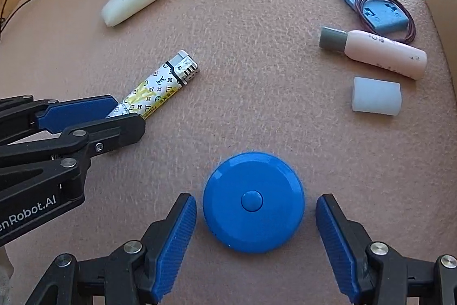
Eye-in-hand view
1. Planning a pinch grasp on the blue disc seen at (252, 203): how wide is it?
Around 47 mm, I'd say.
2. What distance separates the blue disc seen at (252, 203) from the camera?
I'd estimate 110 mm.
